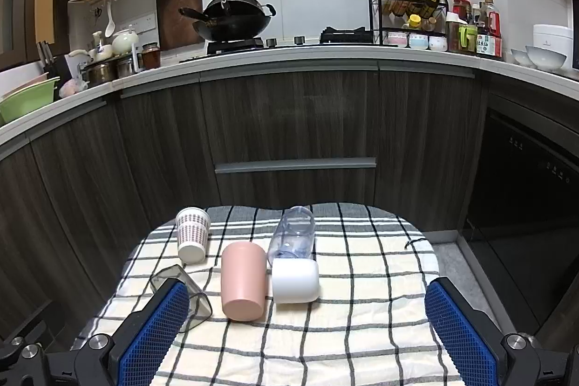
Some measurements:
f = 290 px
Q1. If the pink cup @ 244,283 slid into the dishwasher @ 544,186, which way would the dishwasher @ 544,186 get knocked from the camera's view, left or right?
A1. Right

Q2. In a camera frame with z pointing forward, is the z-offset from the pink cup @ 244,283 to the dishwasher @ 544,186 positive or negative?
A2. Positive

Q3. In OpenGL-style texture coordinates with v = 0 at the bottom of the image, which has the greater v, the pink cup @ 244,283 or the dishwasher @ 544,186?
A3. The dishwasher

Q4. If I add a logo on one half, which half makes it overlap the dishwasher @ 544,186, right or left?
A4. Right

